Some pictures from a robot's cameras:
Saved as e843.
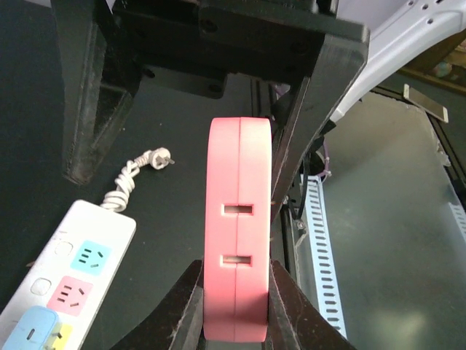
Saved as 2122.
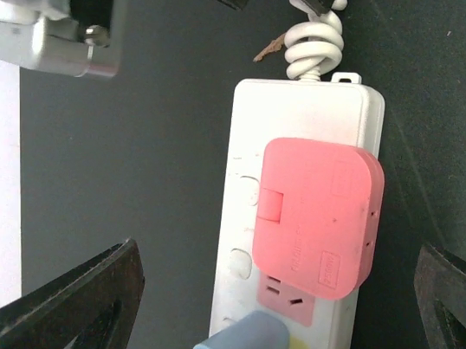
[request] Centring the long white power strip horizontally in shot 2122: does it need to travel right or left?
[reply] left
